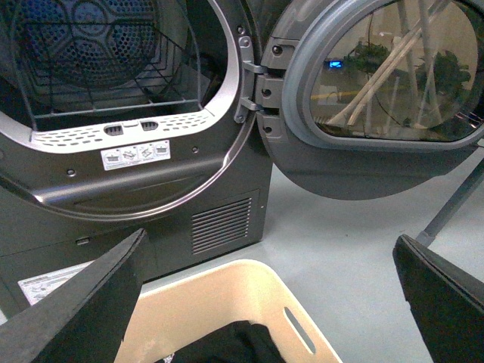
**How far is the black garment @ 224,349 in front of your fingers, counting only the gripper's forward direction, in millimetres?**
Approximately 186 mm.

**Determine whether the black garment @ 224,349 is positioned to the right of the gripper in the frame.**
No

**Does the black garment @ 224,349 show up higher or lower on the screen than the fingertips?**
Lower.

